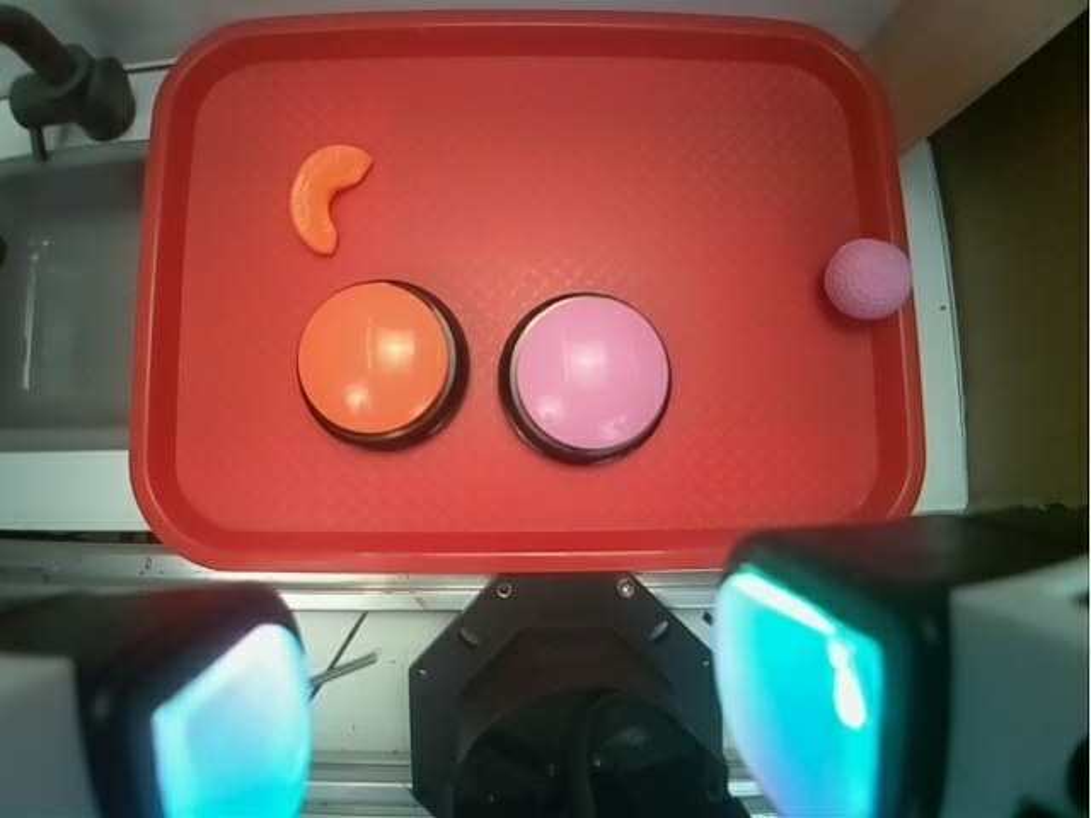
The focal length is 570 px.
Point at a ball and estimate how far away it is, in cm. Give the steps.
Position in the image: (868, 278)
Endpoints: (824, 279), (911, 279)
Size in the image = 911 - 824 = 87 px
Physical size ≈ 4.4 cm
Depth = focal length * physical size / size in the image = 570 * 4.4 / 87 = 28.8 cm
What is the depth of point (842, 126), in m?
0.317
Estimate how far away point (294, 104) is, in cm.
32.2
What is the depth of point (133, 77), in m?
0.347
